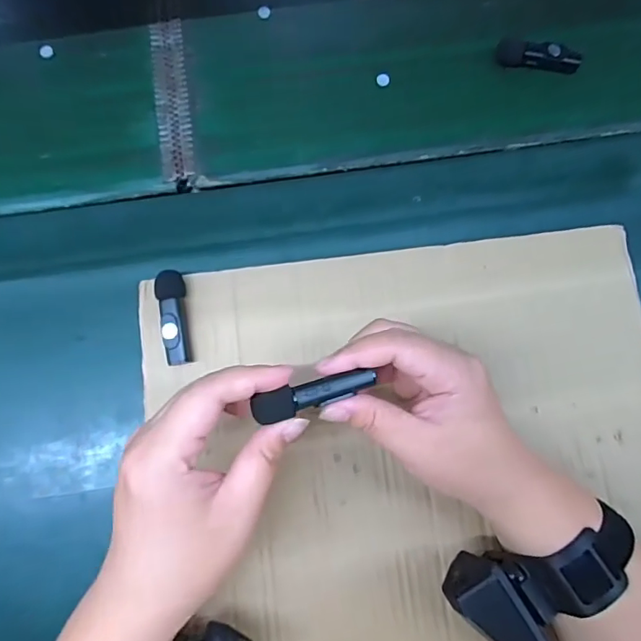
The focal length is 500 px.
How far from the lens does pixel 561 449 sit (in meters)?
0.33

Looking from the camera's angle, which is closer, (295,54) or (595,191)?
(595,191)

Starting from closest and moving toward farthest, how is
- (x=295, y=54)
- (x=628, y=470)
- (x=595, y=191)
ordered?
1. (x=628, y=470)
2. (x=595, y=191)
3. (x=295, y=54)

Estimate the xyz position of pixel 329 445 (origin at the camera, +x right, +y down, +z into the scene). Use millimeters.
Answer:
(6, 84, 335)

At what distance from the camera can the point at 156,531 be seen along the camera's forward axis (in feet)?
0.69

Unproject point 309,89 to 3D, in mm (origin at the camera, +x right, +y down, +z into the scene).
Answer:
(-8, -186, 397)

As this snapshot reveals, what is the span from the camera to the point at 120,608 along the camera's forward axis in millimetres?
220

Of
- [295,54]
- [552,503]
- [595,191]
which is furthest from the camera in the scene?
[295,54]

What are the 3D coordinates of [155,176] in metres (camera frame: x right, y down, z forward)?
(-0.127, -0.111, 0.384)

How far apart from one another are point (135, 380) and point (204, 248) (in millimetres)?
104

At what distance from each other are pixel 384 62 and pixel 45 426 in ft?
1.22

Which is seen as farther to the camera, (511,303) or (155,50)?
(155,50)

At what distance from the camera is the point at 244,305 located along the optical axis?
0.35 m

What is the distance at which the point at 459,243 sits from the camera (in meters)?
0.35

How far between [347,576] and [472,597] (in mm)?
87

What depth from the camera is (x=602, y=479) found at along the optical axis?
1.057 feet

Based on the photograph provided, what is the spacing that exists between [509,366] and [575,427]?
5.8 centimetres

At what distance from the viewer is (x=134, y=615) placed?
21.7 cm

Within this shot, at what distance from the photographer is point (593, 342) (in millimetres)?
340

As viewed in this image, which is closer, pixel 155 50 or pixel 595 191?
pixel 595 191

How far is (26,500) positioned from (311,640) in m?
0.21

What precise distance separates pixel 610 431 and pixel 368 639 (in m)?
0.21

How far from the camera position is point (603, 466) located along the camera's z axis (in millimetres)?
323
